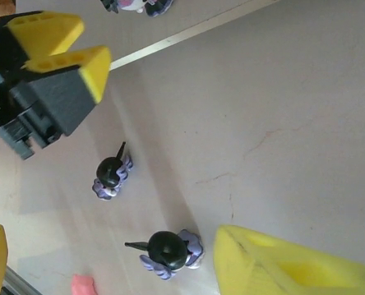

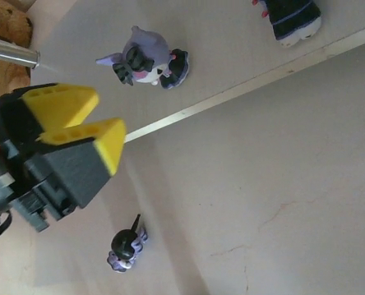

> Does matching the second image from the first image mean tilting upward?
yes
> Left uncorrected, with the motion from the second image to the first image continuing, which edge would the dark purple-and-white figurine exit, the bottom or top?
top
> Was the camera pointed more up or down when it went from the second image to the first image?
down
